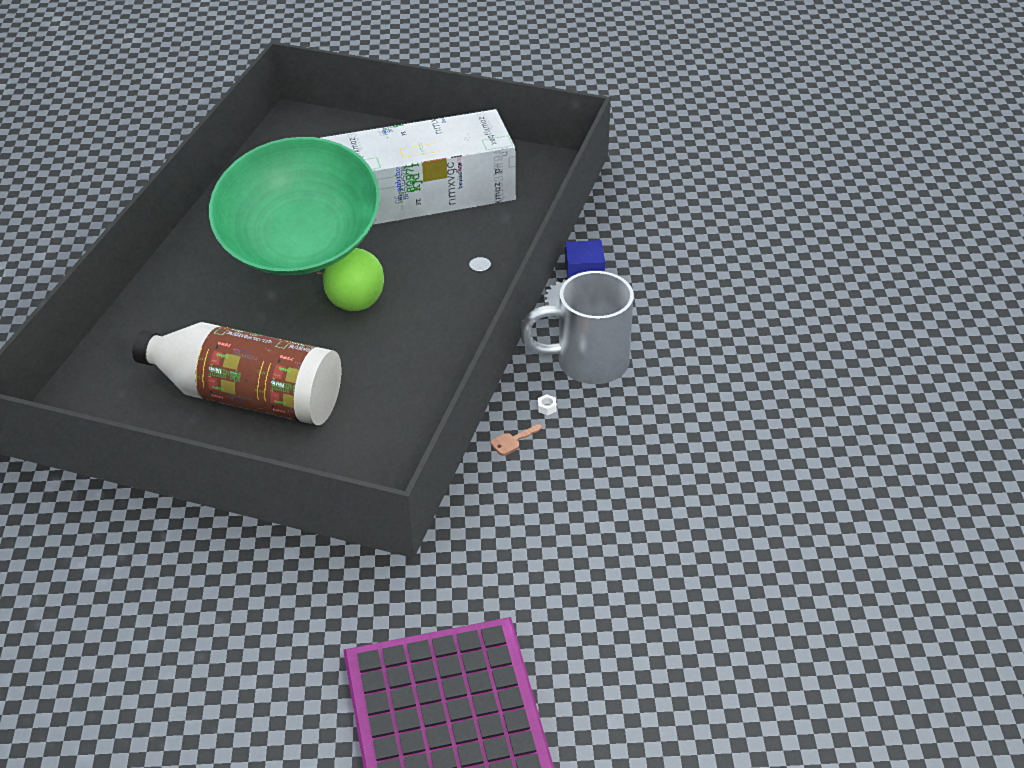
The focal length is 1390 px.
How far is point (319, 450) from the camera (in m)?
1.212
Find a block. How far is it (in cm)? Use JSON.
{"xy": [584, 257], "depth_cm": 137.1}
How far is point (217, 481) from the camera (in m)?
1.142
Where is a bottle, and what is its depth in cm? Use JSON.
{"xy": [246, 370], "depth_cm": 120.2}
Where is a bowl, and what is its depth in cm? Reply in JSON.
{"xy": [294, 205], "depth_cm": 135.9}
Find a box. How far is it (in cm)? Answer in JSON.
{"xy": [438, 164], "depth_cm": 141.8}
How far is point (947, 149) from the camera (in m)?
1.541
